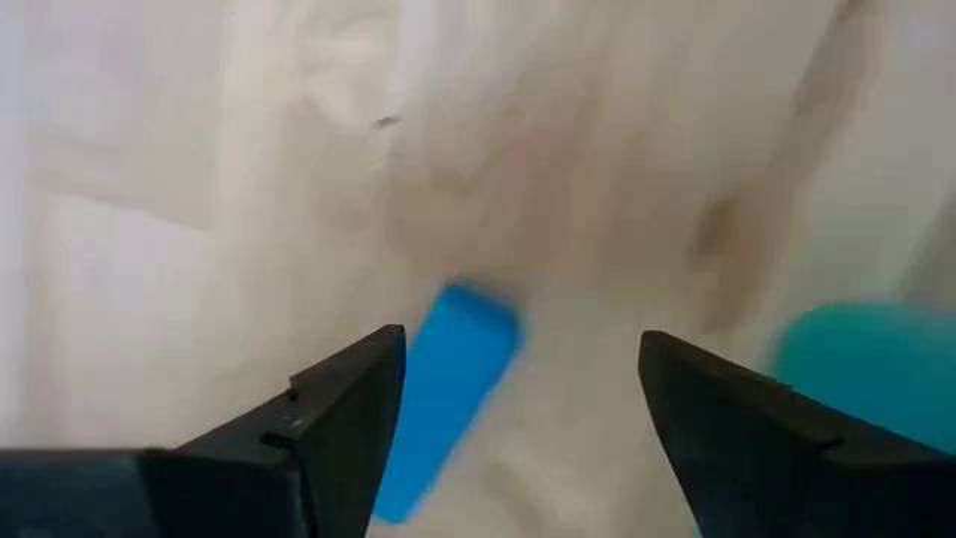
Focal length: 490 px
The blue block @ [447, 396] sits 4.2 cm from the gripper's fingertips.
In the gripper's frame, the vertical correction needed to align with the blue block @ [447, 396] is 2.7 cm down.
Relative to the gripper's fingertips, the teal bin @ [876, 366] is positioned 10.4 cm right, 1.7 cm down and 2.5 cm forward.
